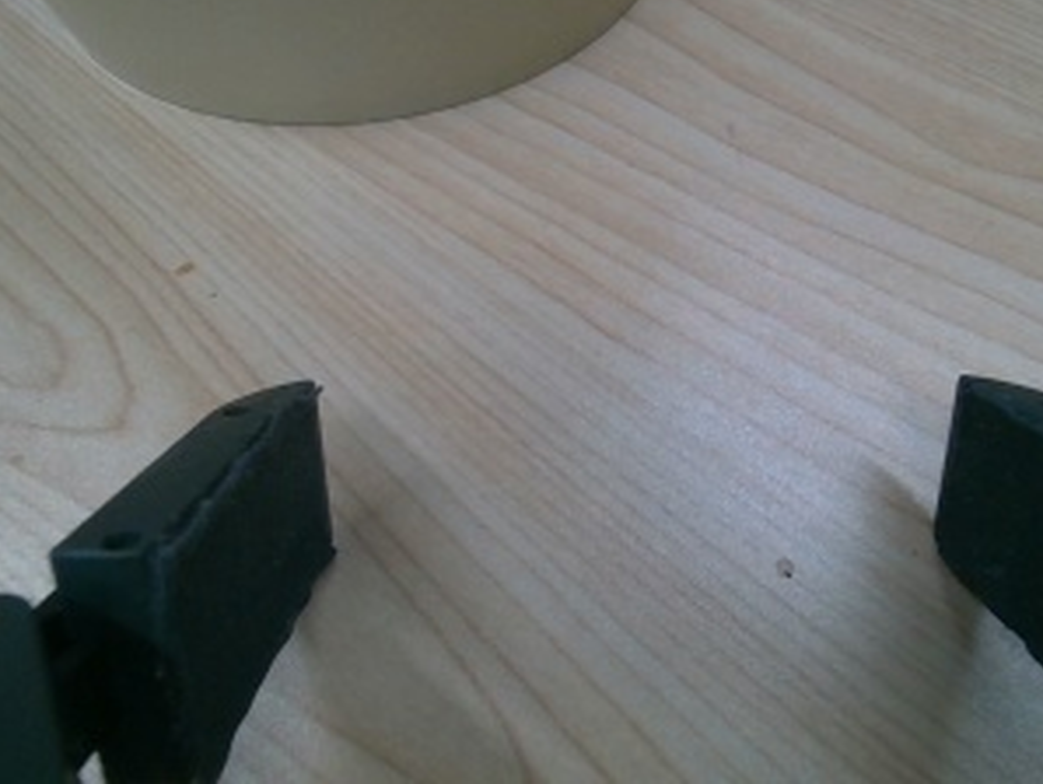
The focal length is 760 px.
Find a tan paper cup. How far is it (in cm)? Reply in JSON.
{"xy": [271, 33], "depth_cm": 12.0}
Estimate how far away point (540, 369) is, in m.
0.113
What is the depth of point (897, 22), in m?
0.150
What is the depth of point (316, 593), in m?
0.098
